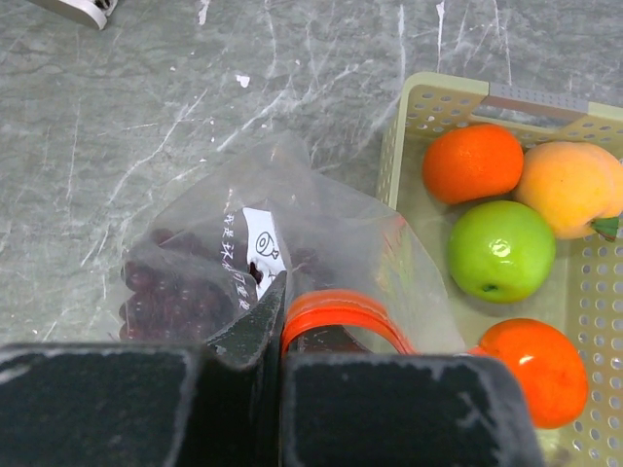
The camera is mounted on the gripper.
From where the picture was taken, the spot at (x=147, y=208) is about 32.4 centimeters away.
The depth of the spot at (x=188, y=122) is 33.6 centimeters.
In camera coordinates, the spot at (x=267, y=90) has a depth of 34.5 centimeters.
The estimated depth of the spot at (x=324, y=145) from the camera is 34.6 centimeters.
A straight line from the spot at (x=324, y=145) to the spot at (x=188, y=122) would be 12.3 centimeters long.
